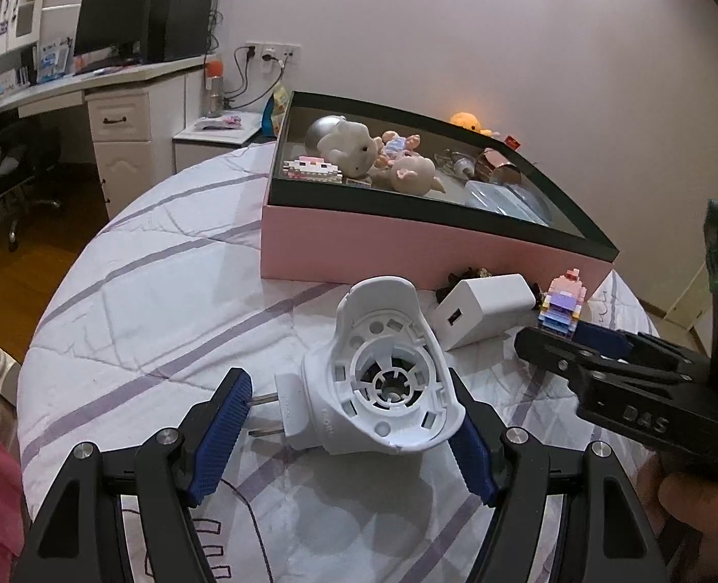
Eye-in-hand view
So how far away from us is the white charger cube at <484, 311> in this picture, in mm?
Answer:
140mm
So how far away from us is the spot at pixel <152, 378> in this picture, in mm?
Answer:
107mm
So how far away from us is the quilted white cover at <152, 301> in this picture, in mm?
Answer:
132mm
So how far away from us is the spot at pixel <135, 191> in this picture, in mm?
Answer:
929mm
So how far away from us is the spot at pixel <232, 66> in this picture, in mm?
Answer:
1040mm
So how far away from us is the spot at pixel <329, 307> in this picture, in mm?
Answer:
162mm
